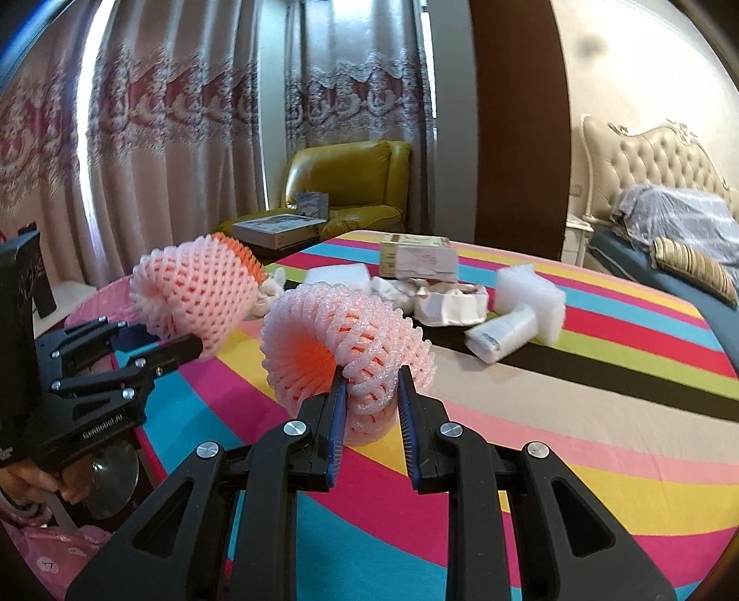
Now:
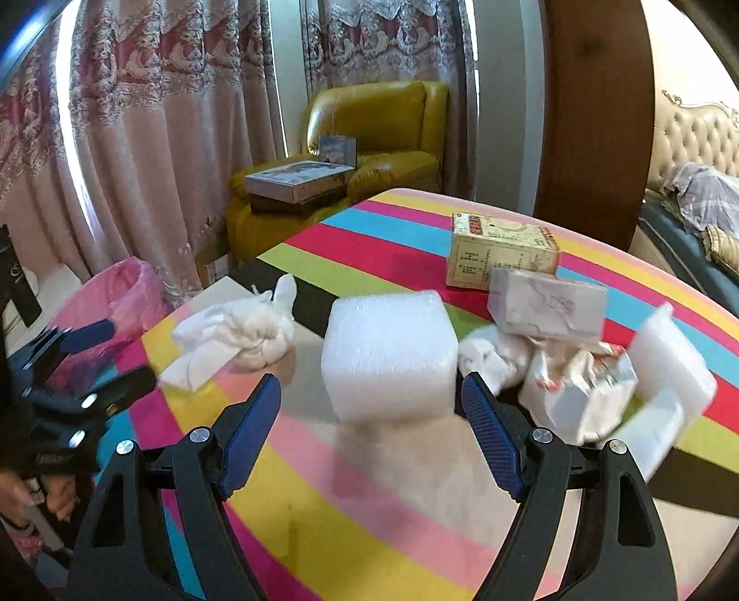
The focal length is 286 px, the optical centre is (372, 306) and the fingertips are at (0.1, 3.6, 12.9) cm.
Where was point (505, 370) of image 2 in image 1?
[399, 295]
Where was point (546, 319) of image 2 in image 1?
[420, 267]
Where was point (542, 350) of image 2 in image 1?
[422, 286]
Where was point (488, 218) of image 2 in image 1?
[406, 235]
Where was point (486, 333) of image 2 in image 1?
[389, 281]
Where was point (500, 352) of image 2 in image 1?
[397, 288]
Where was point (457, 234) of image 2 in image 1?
[380, 242]
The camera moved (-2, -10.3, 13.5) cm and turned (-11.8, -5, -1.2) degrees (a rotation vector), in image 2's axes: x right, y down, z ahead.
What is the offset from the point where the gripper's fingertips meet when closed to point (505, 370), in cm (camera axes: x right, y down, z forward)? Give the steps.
Match in image 1: (399, 295)
Lens distortion: small
Without the rotation = (399, 295) rotated by (11.8, 5, 1.2) degrees = (427, 235)
Shift in y = 235 − 370 = -135 px
Pixels from centre = 235 − 306 = -71 px
Depth = (focal length × move down − pixels from centre × move ahead) ÷ shift = (286 × (-10.3) − (-71) × 13.5) ÷ (-135) = (-2945.8 − (-958.5)) ÷ (-135) = -1987.3 ÷ (-135) = 14.7 cm
Right of the camera ≈ 7.5 cm
Down from the camera ≈ 3.6 cm
From the fingertips = (right, down, depth) − fingertips = (7.5, 3.6, 14.7) − (0.1, 3.6, 12.9) = (7.4, 0.0, 1.8) cm
Between the fingers? no
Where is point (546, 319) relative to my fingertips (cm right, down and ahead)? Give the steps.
Match in image 1: (420, 267)
Lens distortion: large, but it mostly cancels out here
Without the rotation = (420, 267) rotated by (11.8, 5, 1.2) degrees = (451, 204)
Shift in y = 204 − 319 = -115 px
Pixels from centre = 204 − 306 = -102 px
Depth = (focal length × move down − pixels from centre × move ahead) ÷ shift = (286 × (-10.3) − (-102) × 13.5) ÷ (-115) = (-2945.8 − (-1377)) ÷ (-115) = -1568.8 ÷ (-115) = 13.6 cm
Right of the camera ≈ 9.6 cm
Down from the camera ≈ 0.7 cm
From the fingertips = (right, down, depth) − fingertips = (9.6, 0.7, 13.6) − (0.1, 3.6, 12.9) = (9.5, -2.9, 0.7) cm
Between the fingers? no
